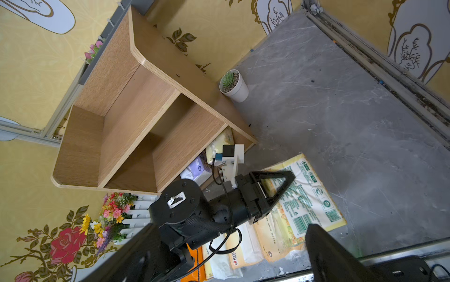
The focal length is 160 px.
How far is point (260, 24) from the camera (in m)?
0.642
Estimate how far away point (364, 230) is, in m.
0.330
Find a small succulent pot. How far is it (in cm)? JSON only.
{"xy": [233, 87], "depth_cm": 56.9}
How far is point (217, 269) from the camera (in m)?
0.412
